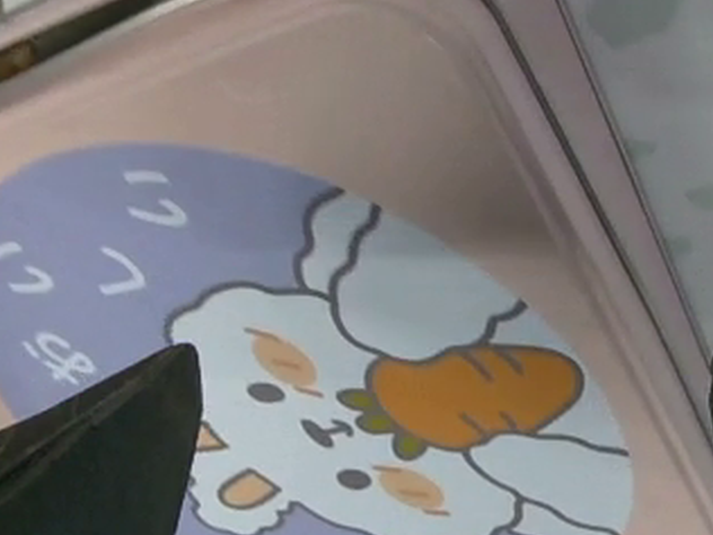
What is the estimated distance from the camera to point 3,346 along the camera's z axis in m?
0.233

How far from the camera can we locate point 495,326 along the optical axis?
161mm

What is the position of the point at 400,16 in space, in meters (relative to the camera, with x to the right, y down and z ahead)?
(0.007, -0.037, 0.130)

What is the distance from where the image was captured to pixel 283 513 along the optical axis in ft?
0.758

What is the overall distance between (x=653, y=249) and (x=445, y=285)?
0.244 ft

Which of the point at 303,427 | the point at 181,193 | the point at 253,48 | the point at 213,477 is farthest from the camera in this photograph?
the point at 213,477

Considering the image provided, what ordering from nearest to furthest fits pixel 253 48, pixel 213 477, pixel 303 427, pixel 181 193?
pixel 253 48, pixel 181 193, pixel 303 427, pixel 213 477

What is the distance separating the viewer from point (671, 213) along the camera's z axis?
0.204m

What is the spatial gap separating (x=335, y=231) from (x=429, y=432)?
0.052m

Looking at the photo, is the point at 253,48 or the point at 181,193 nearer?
the point at 253,48

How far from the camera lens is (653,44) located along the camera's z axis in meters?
0.180

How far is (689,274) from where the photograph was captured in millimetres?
212

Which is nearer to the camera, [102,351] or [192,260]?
[192,260]

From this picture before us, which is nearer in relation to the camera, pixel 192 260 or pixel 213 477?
pixel 192 260

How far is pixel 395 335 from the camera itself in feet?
0.568

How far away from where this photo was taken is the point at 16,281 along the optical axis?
0.698 ft

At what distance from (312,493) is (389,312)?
7.0 cm

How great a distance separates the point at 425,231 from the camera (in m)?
0.153

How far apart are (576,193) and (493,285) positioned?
0.077 ft

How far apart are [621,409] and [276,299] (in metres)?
0.071

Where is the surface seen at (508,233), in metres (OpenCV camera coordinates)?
(0.026, -0.006, 0.146)

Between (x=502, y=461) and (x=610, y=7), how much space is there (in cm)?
9.7

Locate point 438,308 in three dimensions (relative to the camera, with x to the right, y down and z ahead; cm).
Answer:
(1.5, 0.7, 16.4)
